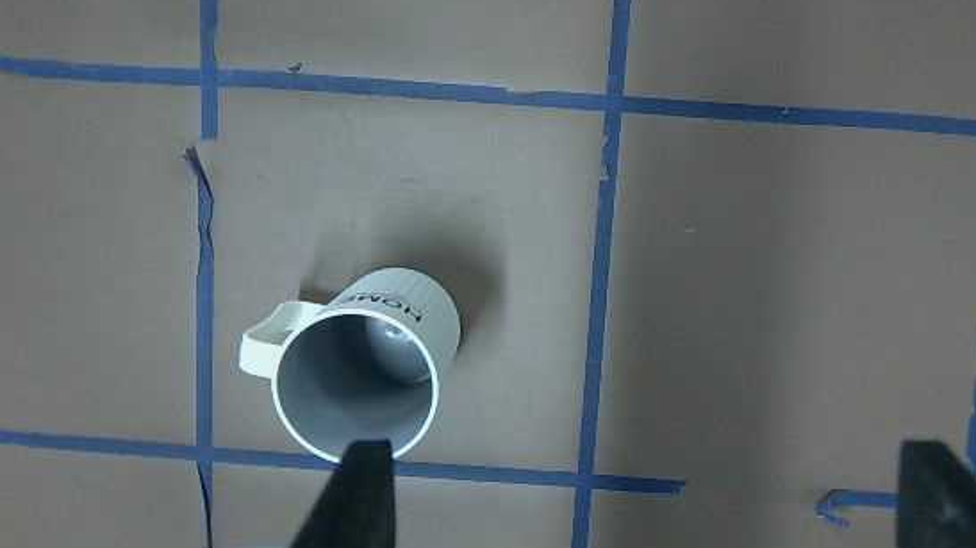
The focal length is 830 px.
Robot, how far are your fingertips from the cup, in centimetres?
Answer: 37.3 centimeters.
